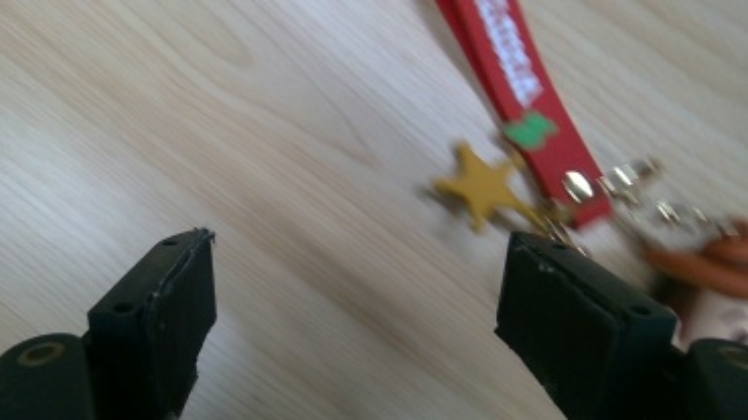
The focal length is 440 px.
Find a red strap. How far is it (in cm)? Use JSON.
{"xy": [487, 23], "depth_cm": 12.7}
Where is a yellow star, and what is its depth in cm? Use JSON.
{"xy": [479, 187], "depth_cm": 12.9}
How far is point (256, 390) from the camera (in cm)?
13.5
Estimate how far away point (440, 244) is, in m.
0.137
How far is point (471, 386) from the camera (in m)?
0.138
